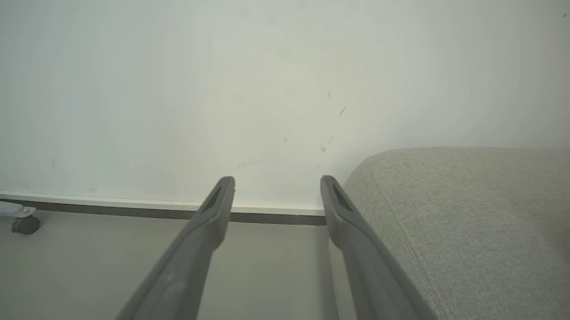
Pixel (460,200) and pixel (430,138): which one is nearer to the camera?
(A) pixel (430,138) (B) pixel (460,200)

(B) pixel (460,200)

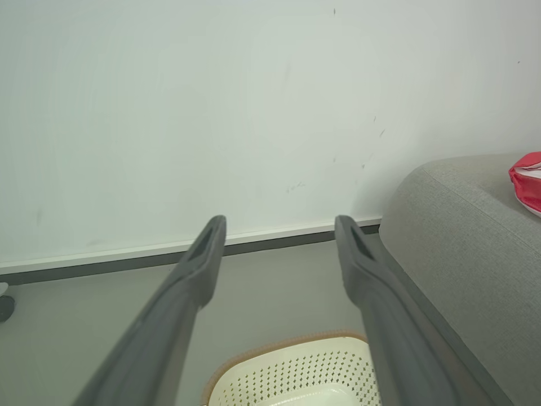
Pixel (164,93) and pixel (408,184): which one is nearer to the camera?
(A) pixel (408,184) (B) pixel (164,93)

(B) pixel (164,93)

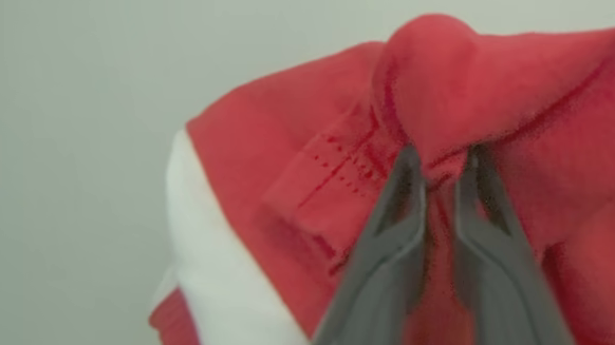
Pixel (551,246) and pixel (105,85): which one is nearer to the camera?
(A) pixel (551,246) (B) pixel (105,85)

(A) pixel (551,246)

